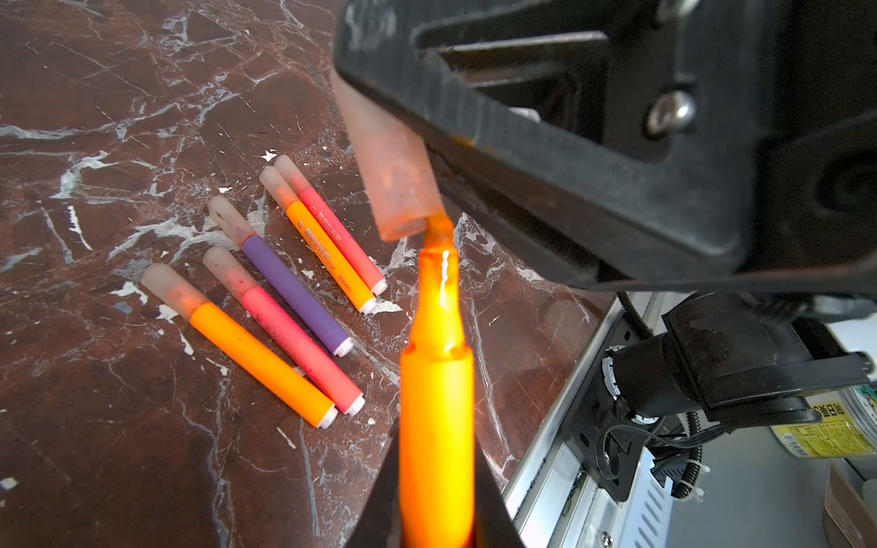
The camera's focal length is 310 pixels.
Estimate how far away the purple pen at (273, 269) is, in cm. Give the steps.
Actual size ≈ 13.5 cm
Endpoints: (211, 199), (347, 352)
Size in pixels = sqrt((347 - 211)^2 + (352 - 199)^2) = 205 px
Distance = focal length * actual size / size in pixels = 310 * 13.5 / 205 = 20.4 cm
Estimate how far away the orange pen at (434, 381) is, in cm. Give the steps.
Actual size ≈ 1.4 cm
Endpoints: (401, 381), (473, 381)
Size in pixels = 473 - 401 = 72 px
Distance = focal length * actual size / size in pixels = 310 * 1.4 / 72 = 6.0 cm
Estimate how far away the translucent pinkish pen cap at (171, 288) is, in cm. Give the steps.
Actual size ≈ 3.5 cm
Endpoints: (147, 268), (196, 309)
Size in pixels = sqrt((196 - 147)^2 + (309 - 268)^2) = 64 px
Distance = focal length * actual size / size in pixels = 310 * 3.5 / 64 = 17.0 cm
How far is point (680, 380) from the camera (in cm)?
24.8
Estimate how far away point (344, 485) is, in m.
0.180
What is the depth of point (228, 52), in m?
0.299
